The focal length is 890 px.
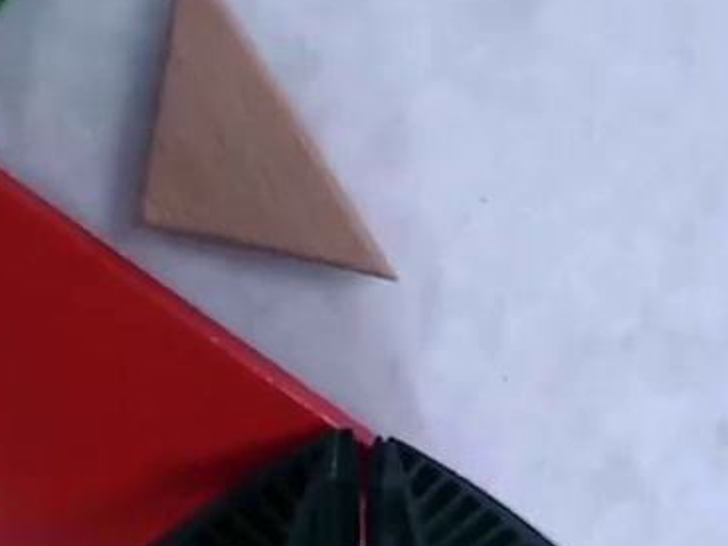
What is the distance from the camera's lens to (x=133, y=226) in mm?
126

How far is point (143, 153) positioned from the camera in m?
0.125

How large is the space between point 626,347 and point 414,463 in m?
0.038

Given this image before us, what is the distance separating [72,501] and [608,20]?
0.326ft

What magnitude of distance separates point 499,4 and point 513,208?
0.028 meters

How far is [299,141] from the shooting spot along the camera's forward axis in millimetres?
119

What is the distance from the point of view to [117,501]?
12.2 centimetres

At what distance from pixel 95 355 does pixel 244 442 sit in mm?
23

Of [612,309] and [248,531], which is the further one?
[612,309]

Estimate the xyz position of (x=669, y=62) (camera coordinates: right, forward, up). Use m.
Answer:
(0.043, 0.128, 0.030)

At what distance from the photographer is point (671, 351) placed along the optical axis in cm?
13.2

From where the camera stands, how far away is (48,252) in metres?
0.116

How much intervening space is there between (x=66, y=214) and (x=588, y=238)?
7.3cm

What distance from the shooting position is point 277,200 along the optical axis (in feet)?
0.390

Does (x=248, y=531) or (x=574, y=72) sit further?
(x=574, y=72)

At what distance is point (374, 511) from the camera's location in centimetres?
11.5

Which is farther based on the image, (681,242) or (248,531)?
(681,242)

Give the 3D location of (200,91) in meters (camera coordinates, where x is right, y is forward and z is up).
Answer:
(-0.021, 0.117, 0.023)

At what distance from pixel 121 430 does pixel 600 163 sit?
0.076 meters

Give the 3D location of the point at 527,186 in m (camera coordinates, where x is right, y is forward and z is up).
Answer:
(0.023, 0.128, 0.012)

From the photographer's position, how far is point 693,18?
0.418 ft
